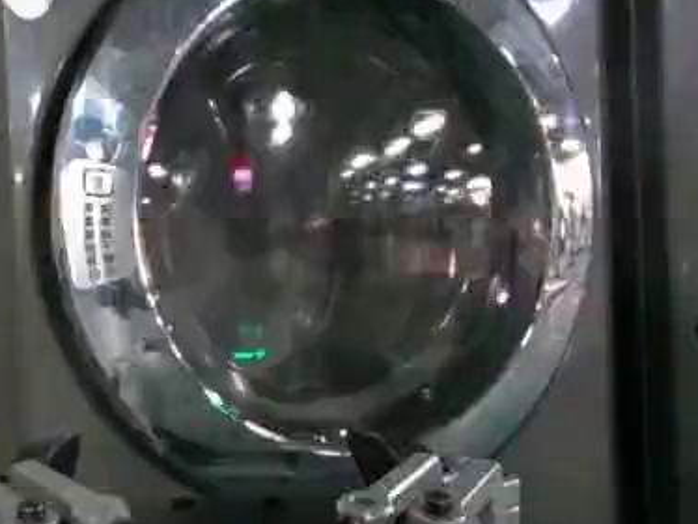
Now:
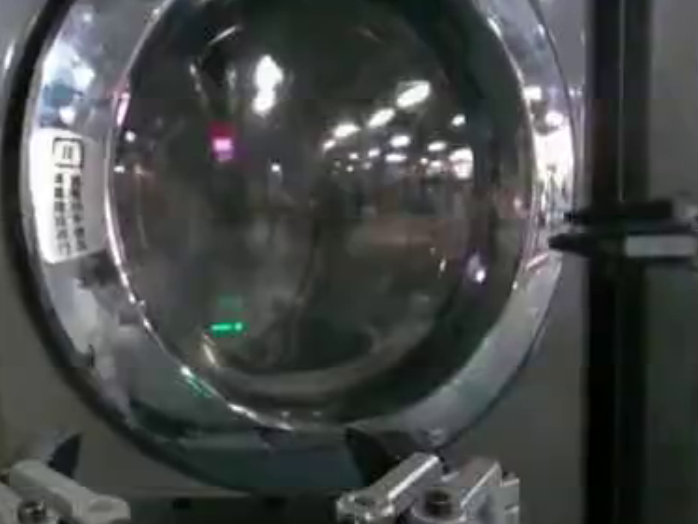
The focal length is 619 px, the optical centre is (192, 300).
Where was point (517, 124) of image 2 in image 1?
[534, 150]
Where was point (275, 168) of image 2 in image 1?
[294, 198]
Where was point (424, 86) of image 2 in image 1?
[439, 116]
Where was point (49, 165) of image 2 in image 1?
[80, 194]
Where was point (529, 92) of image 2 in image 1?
[545, 120]
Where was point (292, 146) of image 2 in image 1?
[310, 176]
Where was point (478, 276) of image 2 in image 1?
[500, 300]
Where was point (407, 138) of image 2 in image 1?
[424, 167]
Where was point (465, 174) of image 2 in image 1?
[483, 201]
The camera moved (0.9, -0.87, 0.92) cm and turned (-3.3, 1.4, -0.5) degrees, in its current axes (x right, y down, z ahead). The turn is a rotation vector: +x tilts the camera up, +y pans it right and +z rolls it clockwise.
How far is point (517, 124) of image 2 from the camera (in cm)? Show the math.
Match in image 1: (534, 150)
Lens distortion: small
Corrected for the turn = (534, 150) rotated by (3.3, -1.4, 0.5) degrees = (521, 117)
Parallax in y = 117 - 124 = -7 px, too small to triangulate
Depth by eye ~ 58.0 cm
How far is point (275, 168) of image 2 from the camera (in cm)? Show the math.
Match in image 1: (294, 198)
Lens distortion: small
Corrected for the turn = (294, 198) rotated by (3.3, -1.4, 0.5) degrees = (281, 162)
Parallax in x = 281 - 275 = 6 px, too small to triangulate
Depth by eye ~ 59.6 cm
